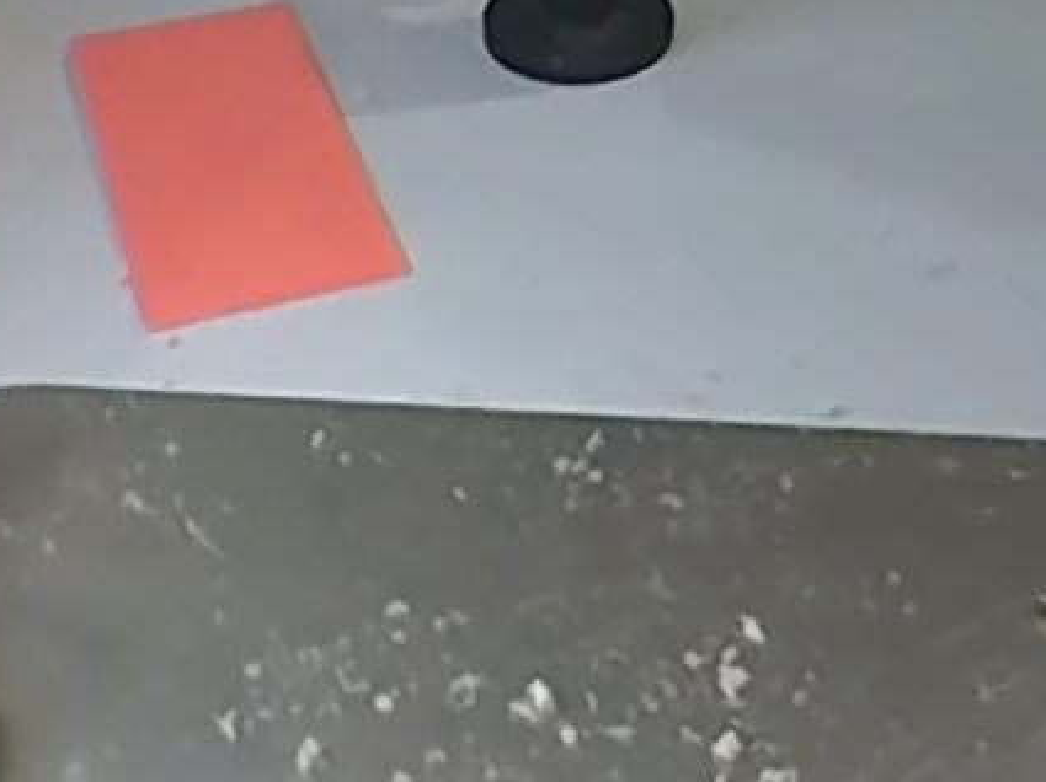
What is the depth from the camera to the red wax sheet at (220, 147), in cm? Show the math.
Edge pixels: (198, 15), (278, 306)
Real size across the line of sight ≈ 9.2 cm
Size in pixels = √((278 − 198)² + (306 − 15)²) = 302 px
Focal length ≈ 1680 px
Distance = focal length × real size / size in pixels = 1680 × 9.2 / 302 = 51.2 cm
